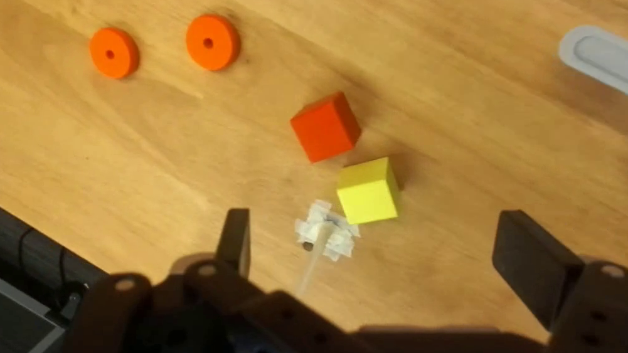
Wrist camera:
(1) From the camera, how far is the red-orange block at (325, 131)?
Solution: Estimated at 29.0 centimeters.
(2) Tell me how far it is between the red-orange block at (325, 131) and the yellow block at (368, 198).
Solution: Close to 5.2 centimeters.
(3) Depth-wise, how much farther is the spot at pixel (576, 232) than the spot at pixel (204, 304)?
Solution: The spot at pixel (576, 232) is farther by 20.0 centimeters.
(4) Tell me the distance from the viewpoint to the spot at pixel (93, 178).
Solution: The camera is 39.7 centimeters from the spot at pixel (93, 178).
